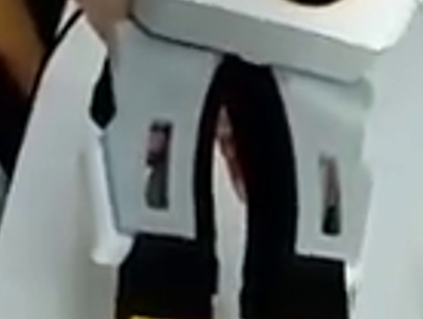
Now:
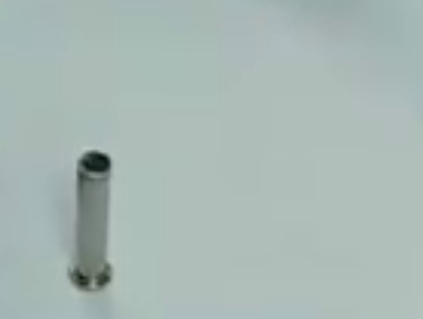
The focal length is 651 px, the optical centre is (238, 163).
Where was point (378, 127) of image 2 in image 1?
out of view
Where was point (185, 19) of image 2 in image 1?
out of view
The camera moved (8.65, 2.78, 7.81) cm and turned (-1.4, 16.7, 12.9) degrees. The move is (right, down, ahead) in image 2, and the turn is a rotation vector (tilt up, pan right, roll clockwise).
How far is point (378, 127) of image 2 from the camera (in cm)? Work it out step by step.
Same point in image 1: out of view, so can't triangulate
Depth by eye ≈ 39.4 cm
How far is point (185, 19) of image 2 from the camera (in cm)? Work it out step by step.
Same point in image 1: out of view, so can't triangulate
Depth by eye ≈ 45.7 cm
